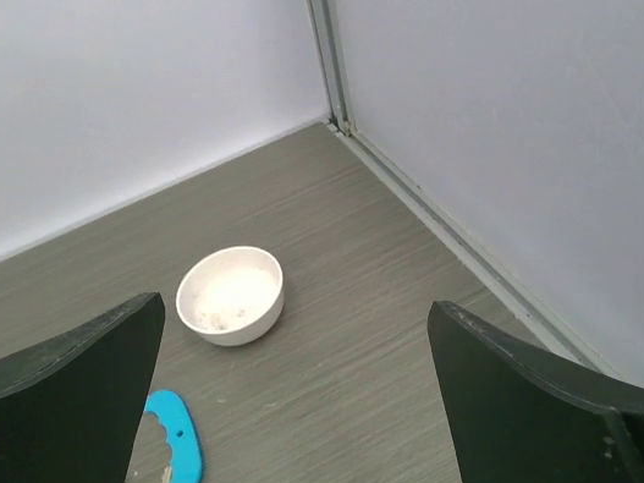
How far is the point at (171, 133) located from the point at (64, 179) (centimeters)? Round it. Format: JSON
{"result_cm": 17}
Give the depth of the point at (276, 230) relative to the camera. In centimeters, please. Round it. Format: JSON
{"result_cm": 59}
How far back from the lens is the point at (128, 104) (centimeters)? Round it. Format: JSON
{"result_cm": 65}
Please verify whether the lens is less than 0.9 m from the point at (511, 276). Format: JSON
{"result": true}
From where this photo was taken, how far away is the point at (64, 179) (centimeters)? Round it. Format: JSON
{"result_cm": 67}
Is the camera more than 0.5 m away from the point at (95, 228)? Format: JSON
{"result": true}
